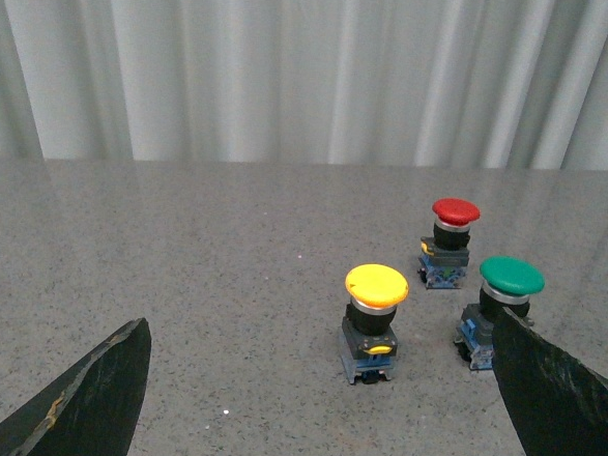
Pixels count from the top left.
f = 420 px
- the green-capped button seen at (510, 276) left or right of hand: Right.
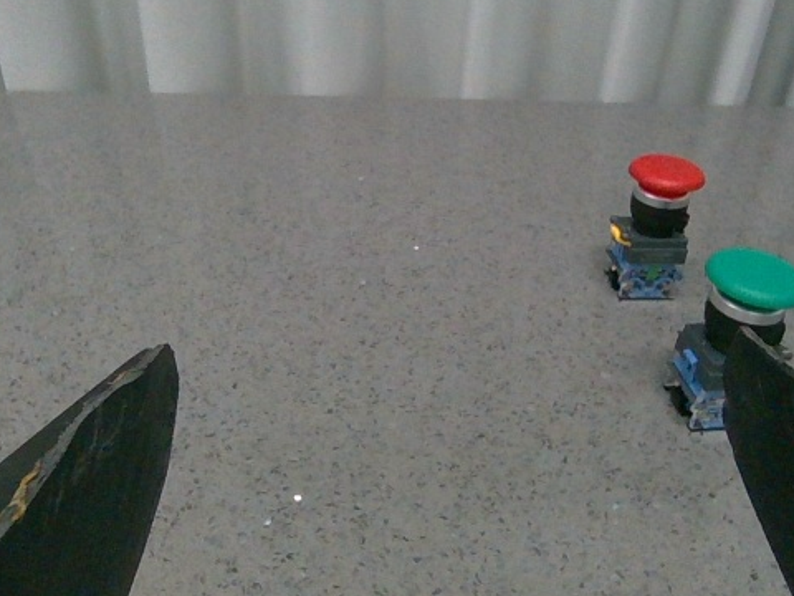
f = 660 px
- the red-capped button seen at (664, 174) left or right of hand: Right.
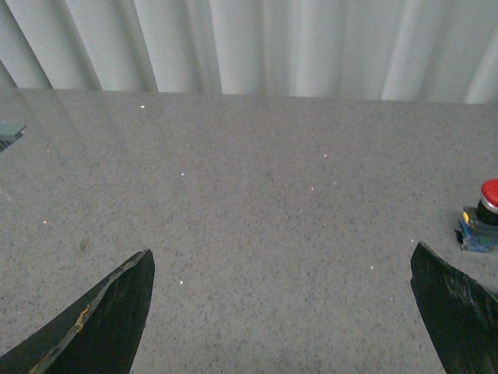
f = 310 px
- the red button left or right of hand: Right.
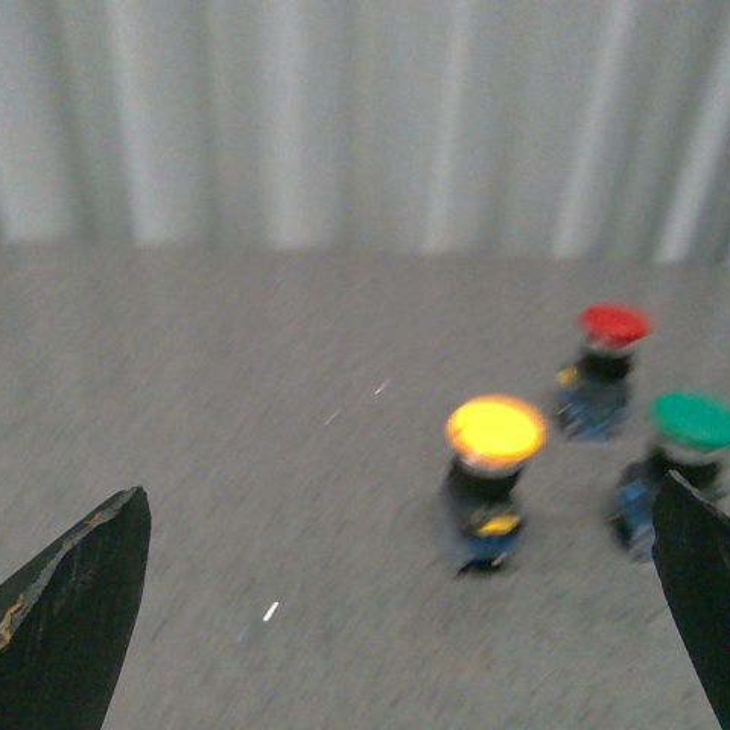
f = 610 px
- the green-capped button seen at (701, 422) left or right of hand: Right.
